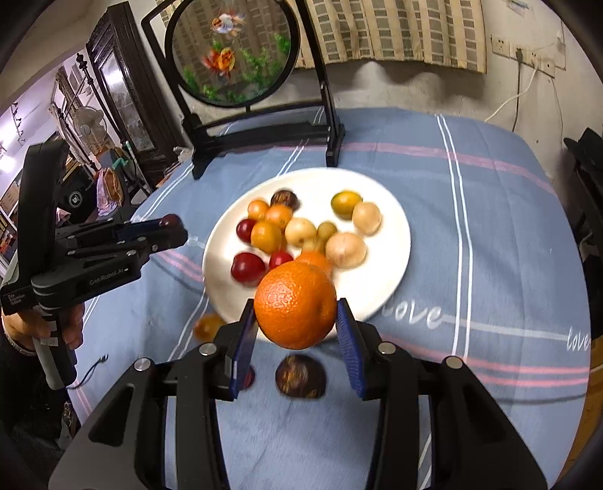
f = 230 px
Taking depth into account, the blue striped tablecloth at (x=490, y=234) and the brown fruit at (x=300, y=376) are 272 millimetres apart.
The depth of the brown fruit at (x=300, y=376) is 180 millimetres.
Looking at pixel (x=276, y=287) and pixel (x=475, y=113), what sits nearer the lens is pixel (x=276, y=287).
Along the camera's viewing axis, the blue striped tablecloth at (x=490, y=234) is 215 millimetres out.
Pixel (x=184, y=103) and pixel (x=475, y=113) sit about 1074 millimetres from each other.
